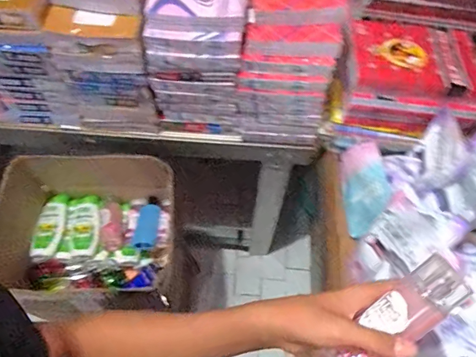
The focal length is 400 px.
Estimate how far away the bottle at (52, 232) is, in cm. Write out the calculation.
Endpoints: (61, 193), (38, 262)
Real size: about 17.5 cm
Size in pixels = sqrt((61 - 38)^2 + (262 - 193)^2) = 73 px
Distance from the camera = focal length * real size / size in pixels = 400 * 17.5 / 73 = 95.9 cm
